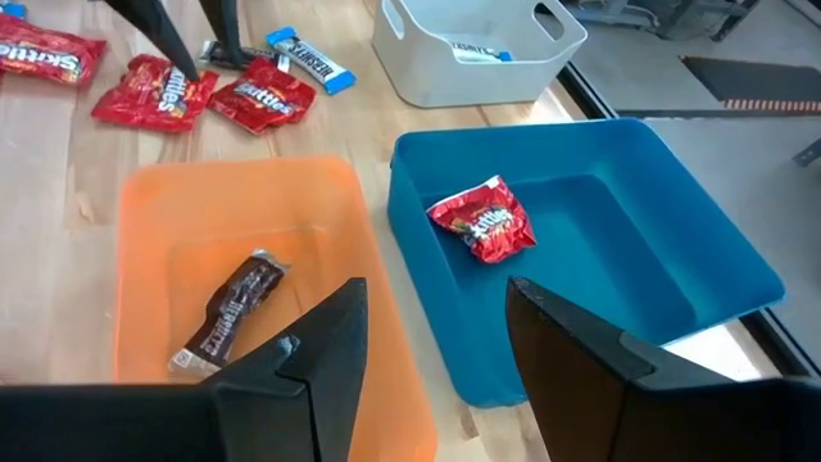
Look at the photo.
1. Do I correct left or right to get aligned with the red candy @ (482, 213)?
Measured against the claw, the red candy @ (482, 213) lies right.
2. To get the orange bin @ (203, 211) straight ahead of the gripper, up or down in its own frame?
To aim directly at the orange bin @ (203, 211), the end effector must shift, in its own frame, down.
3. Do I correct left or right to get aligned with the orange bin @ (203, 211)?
Measured against the claw, the orange bin @ (203, 211) lies left.
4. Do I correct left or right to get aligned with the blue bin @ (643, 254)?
Measured against the claw, the blue bin @ (643, 254) lies right.
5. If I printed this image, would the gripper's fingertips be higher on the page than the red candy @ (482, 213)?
No.
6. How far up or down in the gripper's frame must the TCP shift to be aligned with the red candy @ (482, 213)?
The up/down offset of the red candy @ (482, 213) from the tool axis, in the gripper frame, is 5.1 cm down.
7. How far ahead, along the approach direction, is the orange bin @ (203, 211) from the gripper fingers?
Counting only the direction the gripper points, the orange bin @ (203, 211) is ahead of the jaw tips by 15.5 cm.
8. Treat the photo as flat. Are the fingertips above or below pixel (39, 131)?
The fingertips appear below pixel (39, 131) in the photo.
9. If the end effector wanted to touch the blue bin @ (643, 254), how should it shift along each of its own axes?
Measured from the fingertips in the gripper's frame, the blue bin @ (643, 254) lies 19.9 cm right, 9.8 cm down and 24.7 cm forward.
